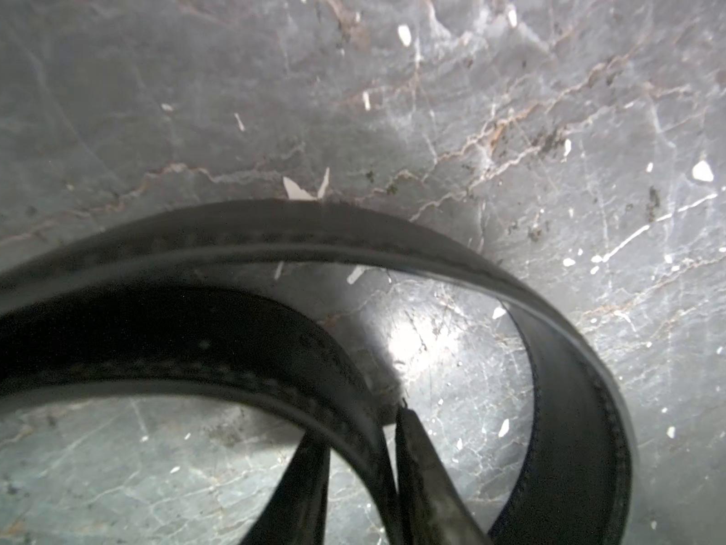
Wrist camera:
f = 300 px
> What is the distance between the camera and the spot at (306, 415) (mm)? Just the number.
64
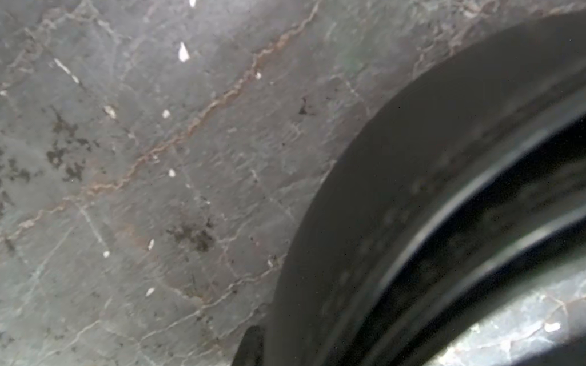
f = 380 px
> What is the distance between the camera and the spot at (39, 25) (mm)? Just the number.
73
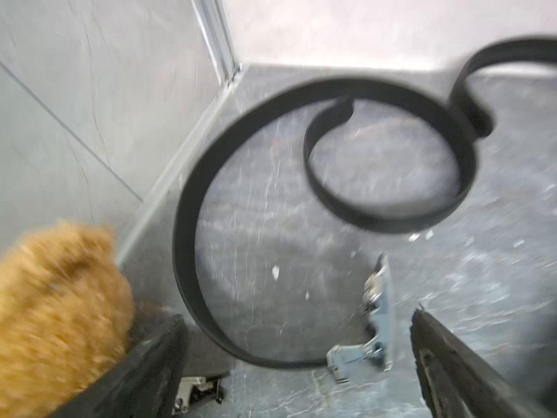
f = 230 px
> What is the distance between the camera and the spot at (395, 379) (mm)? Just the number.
157
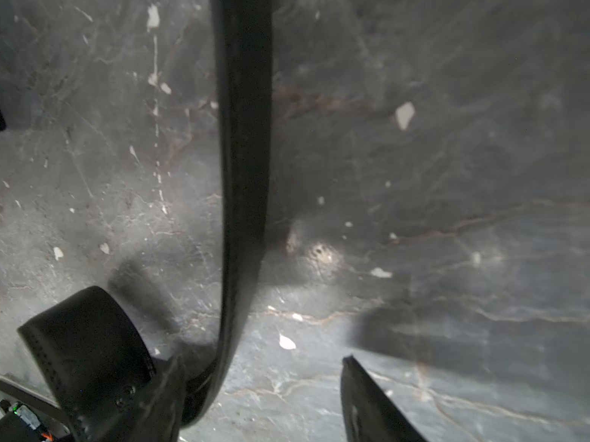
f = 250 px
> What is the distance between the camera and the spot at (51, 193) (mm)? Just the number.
132
